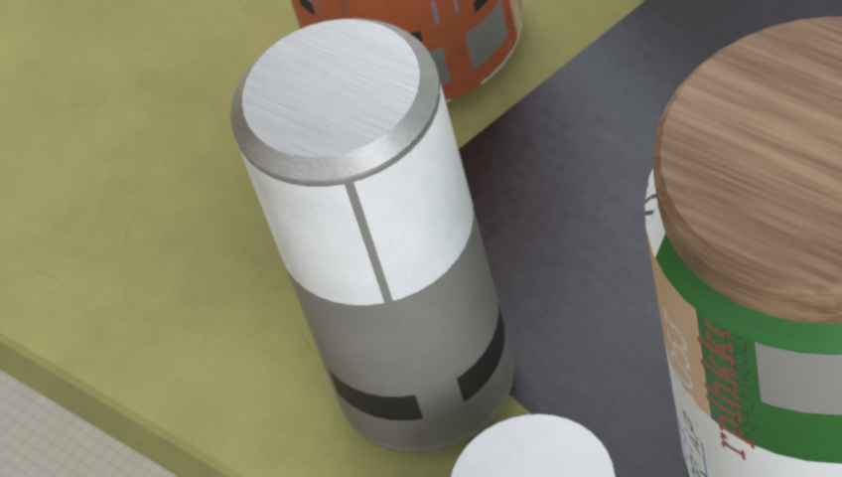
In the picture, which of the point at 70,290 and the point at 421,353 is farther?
the point at 70,290

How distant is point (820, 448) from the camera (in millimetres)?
498

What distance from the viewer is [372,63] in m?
0.533

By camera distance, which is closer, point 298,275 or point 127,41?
point 298,275

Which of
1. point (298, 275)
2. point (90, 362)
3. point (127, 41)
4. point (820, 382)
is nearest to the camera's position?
point (820, 382)

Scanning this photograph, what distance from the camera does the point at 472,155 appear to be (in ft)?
2.247

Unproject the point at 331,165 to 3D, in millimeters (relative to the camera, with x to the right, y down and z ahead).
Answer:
(-22, -18, 517)

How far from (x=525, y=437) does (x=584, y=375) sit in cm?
6.4

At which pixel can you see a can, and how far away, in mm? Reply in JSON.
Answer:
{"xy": [376, 230], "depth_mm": 534}

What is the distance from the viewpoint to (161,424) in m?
0.644

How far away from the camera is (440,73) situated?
682 millimetres

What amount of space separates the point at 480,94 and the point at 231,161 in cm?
8.4

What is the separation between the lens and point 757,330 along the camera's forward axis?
472mm

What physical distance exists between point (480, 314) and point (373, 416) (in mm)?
46

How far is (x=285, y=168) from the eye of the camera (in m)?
0.520

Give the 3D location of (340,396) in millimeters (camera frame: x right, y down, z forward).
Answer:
(-23, 45, 612)

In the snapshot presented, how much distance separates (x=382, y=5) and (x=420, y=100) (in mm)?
138

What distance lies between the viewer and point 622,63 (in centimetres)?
69.7
